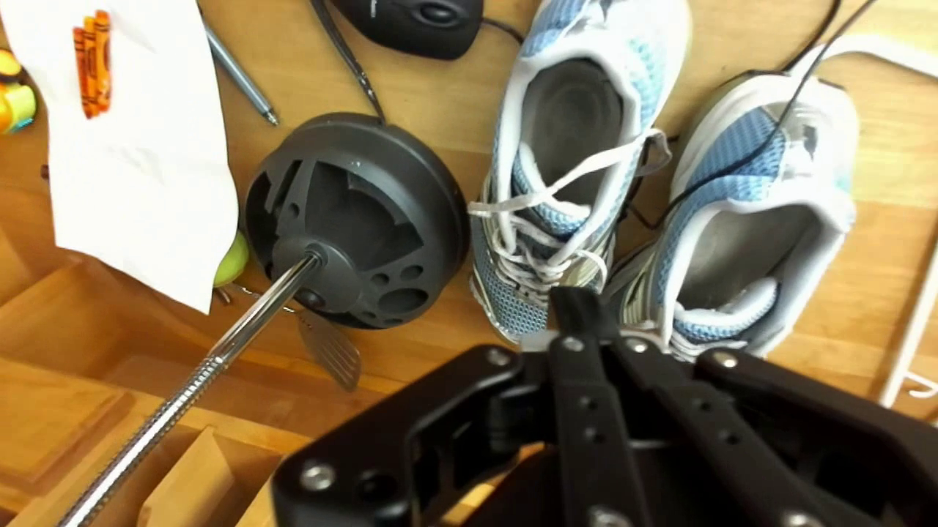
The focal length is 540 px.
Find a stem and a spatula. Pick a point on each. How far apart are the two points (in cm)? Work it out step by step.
Stem: at (213, 366), depth ≈ 28.4 cm
Spatula: at (331, 351), depth ≈ 55.5 cm
Offset across the image ≈ 3.7 cm
Depth offset = 55.5 − 28.4 = 27.1 cm
Distance = √(offset across the image² + depth offset²) = √(3.7² + 27.1²) = 27.4 cm
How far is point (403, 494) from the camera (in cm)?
8.6
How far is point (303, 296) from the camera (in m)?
0.390
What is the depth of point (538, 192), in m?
0.242
